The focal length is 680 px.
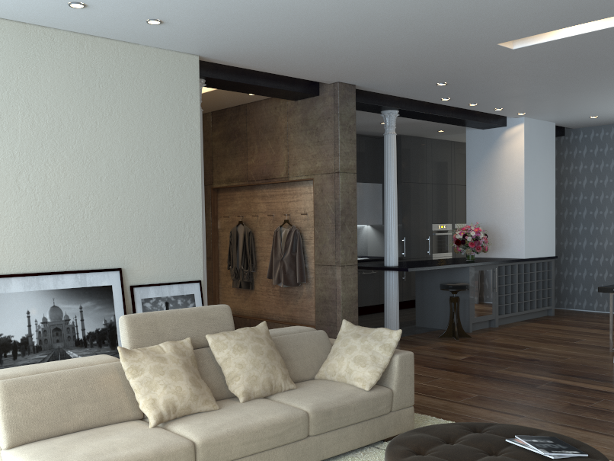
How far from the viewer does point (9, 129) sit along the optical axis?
194 inches

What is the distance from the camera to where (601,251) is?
36.0ft

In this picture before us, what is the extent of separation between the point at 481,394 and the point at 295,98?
3803 millimetres

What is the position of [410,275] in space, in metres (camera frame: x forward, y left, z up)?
(11.74, -1.79, -0.78)

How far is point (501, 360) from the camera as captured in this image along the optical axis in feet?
23.6

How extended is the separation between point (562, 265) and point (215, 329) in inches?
339

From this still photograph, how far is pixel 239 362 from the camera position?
415cm

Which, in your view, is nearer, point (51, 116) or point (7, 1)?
point (7, 1)

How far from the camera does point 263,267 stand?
8.42m

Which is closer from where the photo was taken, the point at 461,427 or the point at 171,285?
the point at 461,427

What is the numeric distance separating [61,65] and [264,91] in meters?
2.50

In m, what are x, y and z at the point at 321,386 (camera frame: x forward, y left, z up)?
(4.45, -0.10, -1.04)

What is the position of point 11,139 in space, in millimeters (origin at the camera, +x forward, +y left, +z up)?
(4931, 2172, 671)

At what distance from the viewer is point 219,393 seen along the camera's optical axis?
4134mm

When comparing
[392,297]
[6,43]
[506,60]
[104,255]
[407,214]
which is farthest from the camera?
[407,214]

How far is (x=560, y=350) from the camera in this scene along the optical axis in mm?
7756

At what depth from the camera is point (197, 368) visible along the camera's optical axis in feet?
13.3

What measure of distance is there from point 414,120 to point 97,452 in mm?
7865

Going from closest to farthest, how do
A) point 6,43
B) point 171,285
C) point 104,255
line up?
point 6,43 < point 104,255 < point 171,285

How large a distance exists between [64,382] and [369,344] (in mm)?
1992

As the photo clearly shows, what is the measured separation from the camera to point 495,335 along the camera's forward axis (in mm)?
8806

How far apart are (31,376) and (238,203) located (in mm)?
5406

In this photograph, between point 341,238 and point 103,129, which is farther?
point 341,238
